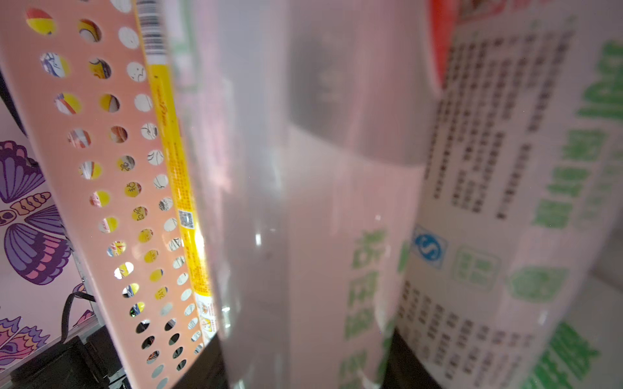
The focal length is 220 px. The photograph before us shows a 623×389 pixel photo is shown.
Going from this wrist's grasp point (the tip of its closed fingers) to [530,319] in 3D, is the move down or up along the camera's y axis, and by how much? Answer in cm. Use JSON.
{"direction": "up", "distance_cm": 2.1}

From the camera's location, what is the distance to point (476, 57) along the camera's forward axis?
4.9 cm

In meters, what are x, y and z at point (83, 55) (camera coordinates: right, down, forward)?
(-0.101, -0.058, 0.099)

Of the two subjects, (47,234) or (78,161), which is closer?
(78,161)

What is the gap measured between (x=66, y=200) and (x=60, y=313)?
0.683 m

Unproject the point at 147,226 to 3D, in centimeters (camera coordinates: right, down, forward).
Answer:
(-9.9, 2.0, 13.6)

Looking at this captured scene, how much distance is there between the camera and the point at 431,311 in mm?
66

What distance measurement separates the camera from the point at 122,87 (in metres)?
0.112

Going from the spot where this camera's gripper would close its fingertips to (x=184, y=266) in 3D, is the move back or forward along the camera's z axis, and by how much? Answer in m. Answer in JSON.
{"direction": "forward", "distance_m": 0.068}

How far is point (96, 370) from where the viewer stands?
0.936 ft

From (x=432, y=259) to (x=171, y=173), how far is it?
13.4 cm

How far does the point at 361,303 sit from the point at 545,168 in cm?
5.0

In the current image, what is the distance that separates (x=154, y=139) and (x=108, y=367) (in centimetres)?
35.0

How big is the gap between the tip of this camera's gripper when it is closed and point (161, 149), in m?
0.122

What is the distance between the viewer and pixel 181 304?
0.168 metres

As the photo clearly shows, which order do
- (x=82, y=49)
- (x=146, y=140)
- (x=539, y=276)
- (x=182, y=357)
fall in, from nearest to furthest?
(x=539, y=276) < (x=82, y=49) < (x=146, y=140) < (x=182, y=357)

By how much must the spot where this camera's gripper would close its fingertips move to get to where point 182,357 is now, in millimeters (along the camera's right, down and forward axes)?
(-102, 76, 84)

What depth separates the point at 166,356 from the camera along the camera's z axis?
0.549 feet

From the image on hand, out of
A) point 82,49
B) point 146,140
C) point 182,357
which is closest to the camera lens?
point 82,49

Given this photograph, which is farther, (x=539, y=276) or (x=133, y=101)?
(x=133, y=101)

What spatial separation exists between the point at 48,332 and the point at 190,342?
25.04 inches

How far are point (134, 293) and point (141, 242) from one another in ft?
0.105

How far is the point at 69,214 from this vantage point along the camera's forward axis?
0.106 metres

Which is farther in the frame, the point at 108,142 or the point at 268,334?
the point at 108,142

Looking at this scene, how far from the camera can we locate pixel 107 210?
0.388 feet

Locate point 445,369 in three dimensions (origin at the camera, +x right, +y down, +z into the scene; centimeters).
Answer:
(4.3, 5.1, 6.7)

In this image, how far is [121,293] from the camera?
0.433 ft
